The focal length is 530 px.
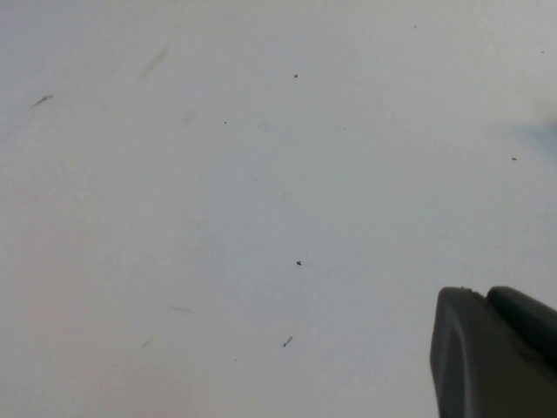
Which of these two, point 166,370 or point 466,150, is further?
point 466,150

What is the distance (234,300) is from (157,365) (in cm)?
4.7

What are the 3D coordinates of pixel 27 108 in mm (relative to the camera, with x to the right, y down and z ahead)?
(-173, -79, 372)

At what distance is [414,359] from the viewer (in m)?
0.24

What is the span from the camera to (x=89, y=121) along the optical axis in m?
0.36

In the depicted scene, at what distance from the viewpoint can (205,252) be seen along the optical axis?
0.28 m

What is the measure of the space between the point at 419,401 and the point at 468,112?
0.709ft

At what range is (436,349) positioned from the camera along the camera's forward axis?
4.52 inches

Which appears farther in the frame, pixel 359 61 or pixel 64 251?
pixel 359 61

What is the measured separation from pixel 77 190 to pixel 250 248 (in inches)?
4.53

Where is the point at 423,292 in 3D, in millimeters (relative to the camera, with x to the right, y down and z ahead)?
(73, 35, 262)

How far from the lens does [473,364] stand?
0.235 feet

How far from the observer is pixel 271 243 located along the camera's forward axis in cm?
28.6

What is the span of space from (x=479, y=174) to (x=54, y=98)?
29.2cm

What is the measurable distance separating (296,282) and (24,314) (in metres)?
0.13

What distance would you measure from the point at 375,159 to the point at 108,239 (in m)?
0.17

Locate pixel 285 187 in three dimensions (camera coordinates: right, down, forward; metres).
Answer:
(0.006, -0.020, 0.315)

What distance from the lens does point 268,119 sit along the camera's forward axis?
361mm

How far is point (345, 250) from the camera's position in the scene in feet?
0.92

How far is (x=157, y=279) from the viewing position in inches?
10.64

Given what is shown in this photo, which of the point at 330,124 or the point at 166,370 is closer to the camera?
the point at 166,370
